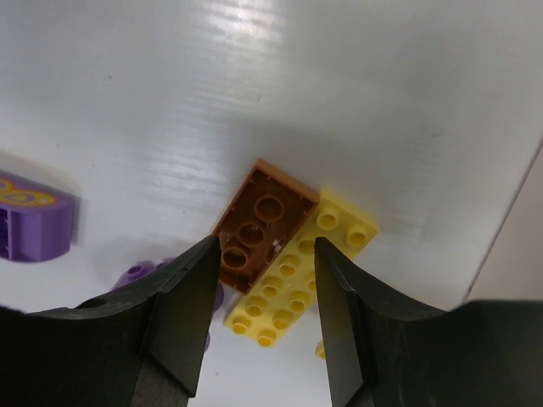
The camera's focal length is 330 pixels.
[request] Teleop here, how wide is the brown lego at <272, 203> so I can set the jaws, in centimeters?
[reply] ~3.1 centimeters.
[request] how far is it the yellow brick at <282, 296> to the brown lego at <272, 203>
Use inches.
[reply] ~2.0 inches.
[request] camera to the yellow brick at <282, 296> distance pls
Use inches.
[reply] ~6.6 inches.
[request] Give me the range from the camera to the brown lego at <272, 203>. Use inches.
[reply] ~5.8 inches.
